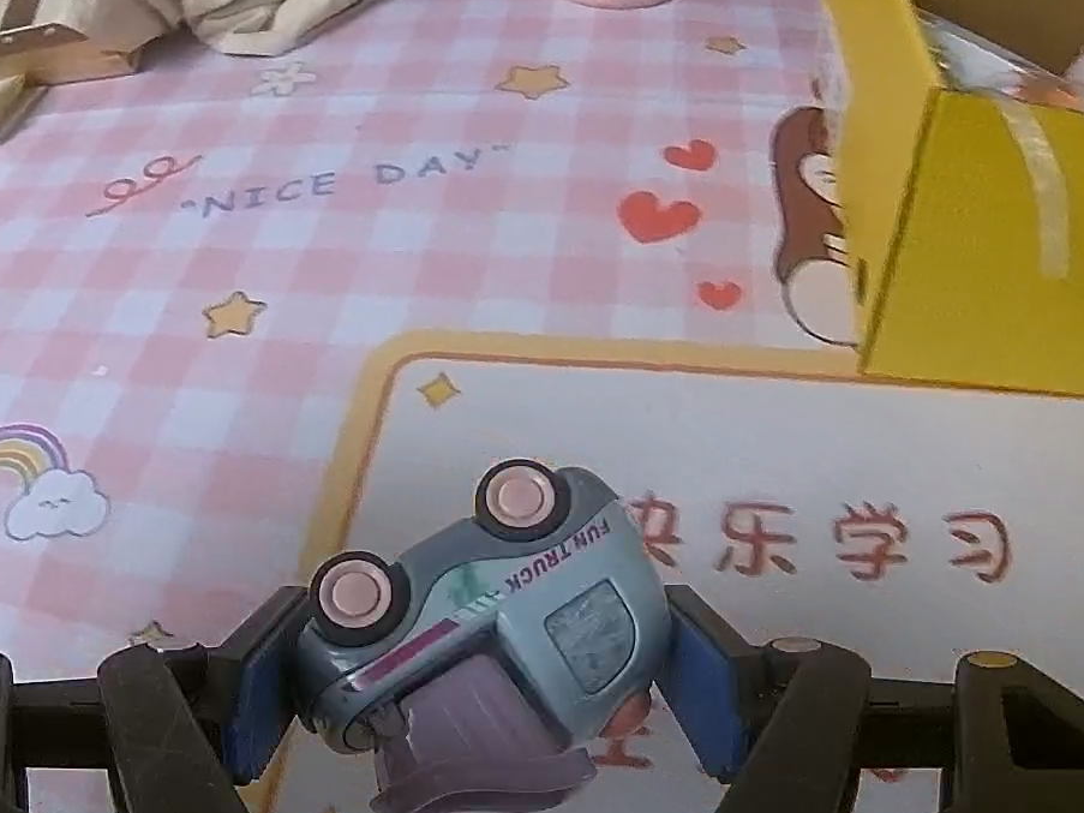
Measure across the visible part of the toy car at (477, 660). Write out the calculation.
Physical span ≈ 5.2 cm
Edge pixels: (329, 744), (650, 563)
Apparent span = √((650 - 329)² + (744 - 563)²) = 369 px
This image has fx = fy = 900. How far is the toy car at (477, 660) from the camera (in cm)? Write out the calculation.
Depth = focal length · physical span / apparent span = 900 · 5.2 / 369 = 12.7 cm
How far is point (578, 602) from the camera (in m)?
0.120
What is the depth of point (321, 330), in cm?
34.4
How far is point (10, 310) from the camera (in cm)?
37.8
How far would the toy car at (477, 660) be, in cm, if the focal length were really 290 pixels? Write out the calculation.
Depth = focal length · physical span / apparent span = 290 · 5.2 / 369 = 4.1 cm
